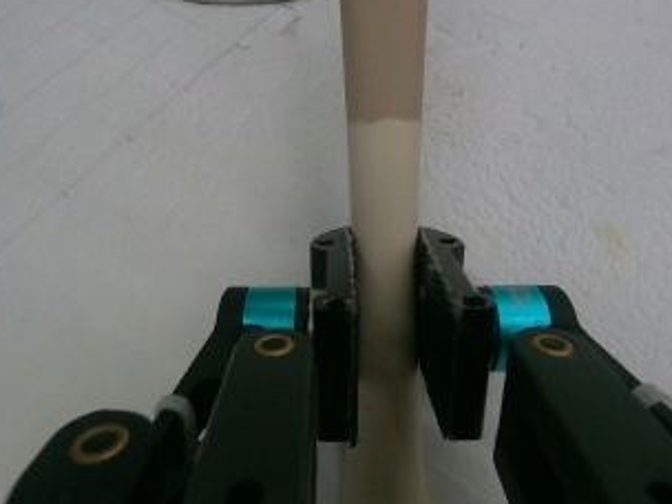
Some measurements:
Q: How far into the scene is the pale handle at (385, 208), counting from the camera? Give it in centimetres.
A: 8.9 centimetres
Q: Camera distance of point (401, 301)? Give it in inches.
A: 3.5 inches
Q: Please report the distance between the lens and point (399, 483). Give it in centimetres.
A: 7.8 centimetres
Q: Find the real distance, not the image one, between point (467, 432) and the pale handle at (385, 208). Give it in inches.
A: 1.6 inches
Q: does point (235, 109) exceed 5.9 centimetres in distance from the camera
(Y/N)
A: Y
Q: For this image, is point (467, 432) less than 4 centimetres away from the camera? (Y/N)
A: N
